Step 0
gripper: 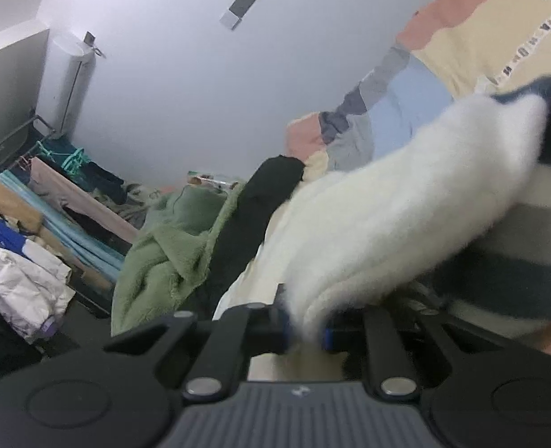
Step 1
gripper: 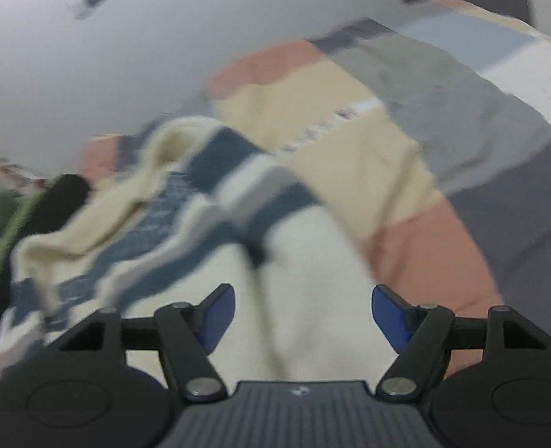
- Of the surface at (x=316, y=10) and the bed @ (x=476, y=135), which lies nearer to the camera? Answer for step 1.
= bed @ (x=476, y=135)
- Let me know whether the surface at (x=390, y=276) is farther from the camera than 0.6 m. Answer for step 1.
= No
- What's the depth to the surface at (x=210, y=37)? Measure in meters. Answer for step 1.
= 1.46
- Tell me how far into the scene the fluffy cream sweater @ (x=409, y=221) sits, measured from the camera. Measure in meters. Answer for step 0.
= 0.10
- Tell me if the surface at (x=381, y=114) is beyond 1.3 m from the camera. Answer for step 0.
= No
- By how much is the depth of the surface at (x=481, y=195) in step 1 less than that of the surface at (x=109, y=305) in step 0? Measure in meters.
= 1.37
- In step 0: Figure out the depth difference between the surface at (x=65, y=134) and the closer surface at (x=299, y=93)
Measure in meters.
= 0.45
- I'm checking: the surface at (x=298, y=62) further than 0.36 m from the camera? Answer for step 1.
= Yes
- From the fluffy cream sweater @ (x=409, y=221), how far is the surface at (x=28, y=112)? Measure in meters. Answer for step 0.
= 2.83
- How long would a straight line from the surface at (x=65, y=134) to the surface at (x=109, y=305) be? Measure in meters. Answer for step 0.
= 1.49
